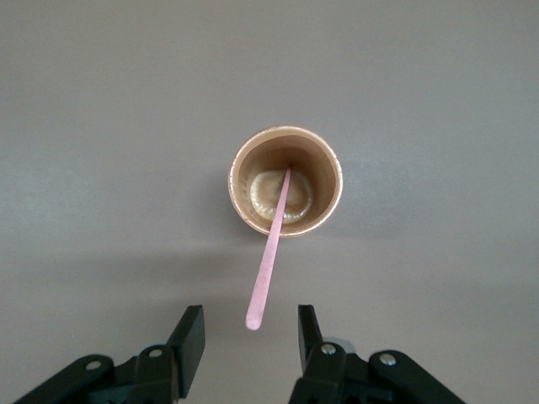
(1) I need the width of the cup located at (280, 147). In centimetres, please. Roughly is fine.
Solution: 8 cm.
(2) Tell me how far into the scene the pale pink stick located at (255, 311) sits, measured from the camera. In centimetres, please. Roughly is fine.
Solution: 15 cm.
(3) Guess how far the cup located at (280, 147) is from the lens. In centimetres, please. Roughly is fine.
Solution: 28 cm.
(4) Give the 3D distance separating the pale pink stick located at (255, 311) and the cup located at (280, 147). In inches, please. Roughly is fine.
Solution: 6 in.
